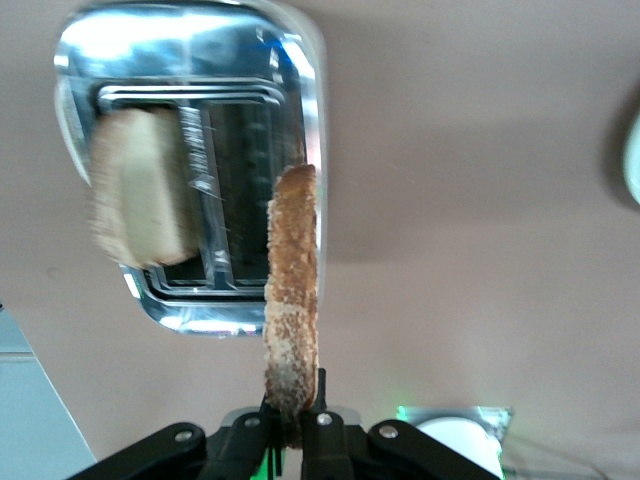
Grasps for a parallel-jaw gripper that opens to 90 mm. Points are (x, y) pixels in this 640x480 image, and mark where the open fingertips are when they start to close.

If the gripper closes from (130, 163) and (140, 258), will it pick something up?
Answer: No

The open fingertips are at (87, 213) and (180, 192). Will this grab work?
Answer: Yes

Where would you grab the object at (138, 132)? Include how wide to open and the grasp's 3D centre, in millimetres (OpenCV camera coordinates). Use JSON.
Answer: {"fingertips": [[74, 202], [189, 207]], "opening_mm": 72, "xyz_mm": [-119, -24, 240]}

